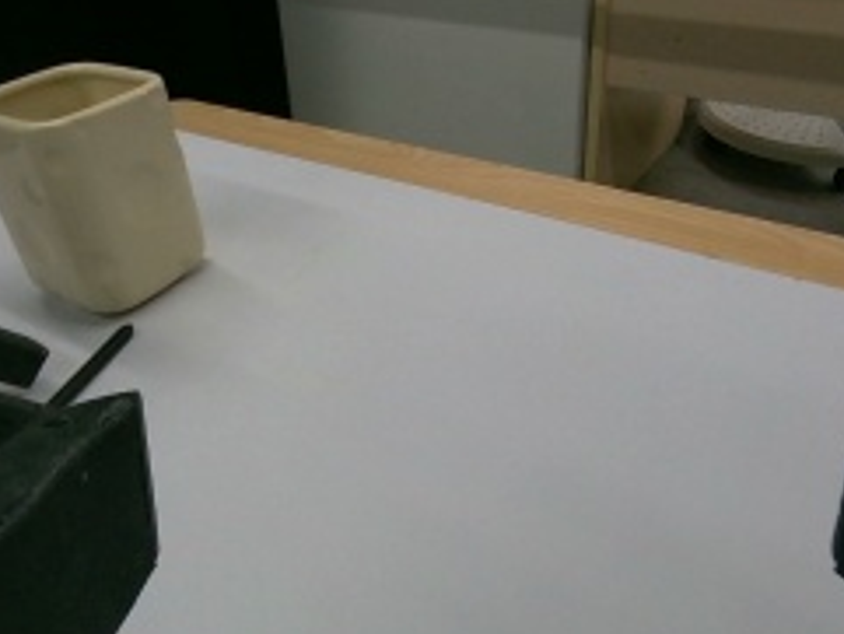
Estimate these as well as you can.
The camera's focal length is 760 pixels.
Suppose a robot drags the cup a little to the left. Relative to the image, is that away from the centre or toward the centre?

away from the centre

Is the horizontal gap from the cup to the right edge bigger than half the image width?

yes

